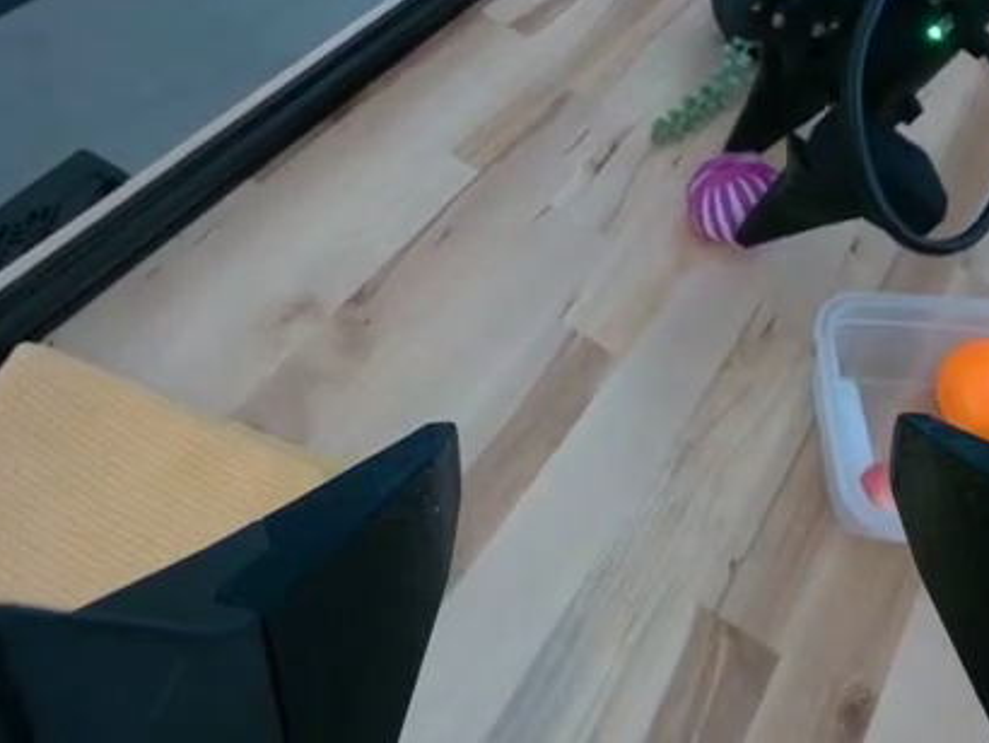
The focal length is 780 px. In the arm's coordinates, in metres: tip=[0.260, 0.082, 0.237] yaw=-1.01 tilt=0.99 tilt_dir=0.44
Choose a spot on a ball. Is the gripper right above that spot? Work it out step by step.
Ball: pixel (729, 184)
Going straight down, the gripper lands at: (519, 729)
Gap right in the image ≈ 0.095 m
Gap up in the image ≈ 0.263 m
Image right, in the arm's axes = (cos(yaw), sin(yaw)) = (cos(-1.01), sin(-1.01)) = (0.532, -0.847)
Image up, in the arm's axes = (-sin(yaw), cos(yaw)) = (0.847, 0.532)
Move = gap right * image right + gap up * image up = 0.095 * (0.532, -0.847) + 0.263 * (0.847, 0.532) = (0.273, 0.059) m
Goal = tip + move = (0.260, 0.082) + (0.273, 0.059) = (0.533, 0.141) m
Length of the move = sqrt(0.273^2 + 0.059^2) = 0.279 m
Lined up (within 0.02 m)? 0.279 >= 0.02, so no
